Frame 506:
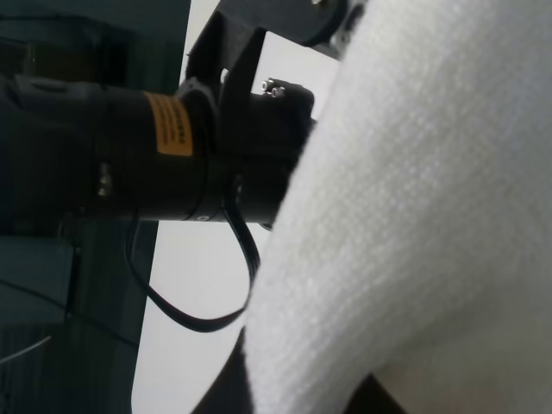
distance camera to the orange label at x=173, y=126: 9.0 in
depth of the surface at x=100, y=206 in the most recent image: 8.4 in
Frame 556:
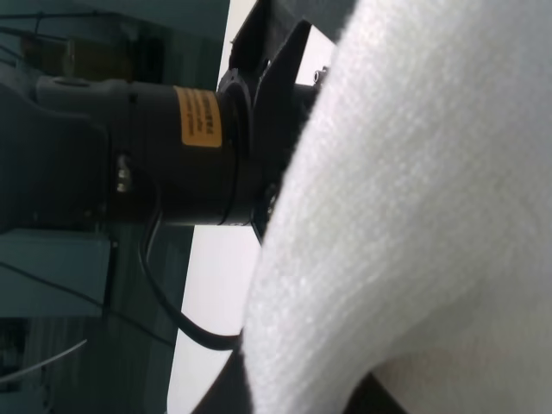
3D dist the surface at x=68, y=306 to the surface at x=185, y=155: 108.4 in
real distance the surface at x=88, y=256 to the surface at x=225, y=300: 91.2 in
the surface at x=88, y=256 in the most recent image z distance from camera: 106.6 in
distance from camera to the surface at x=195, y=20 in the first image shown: 25.0 in
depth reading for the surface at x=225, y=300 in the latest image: 22.8 in
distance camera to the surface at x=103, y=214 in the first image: 8.5 in
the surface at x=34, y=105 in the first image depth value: 7.7 in
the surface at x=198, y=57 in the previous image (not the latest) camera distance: 10.0 in
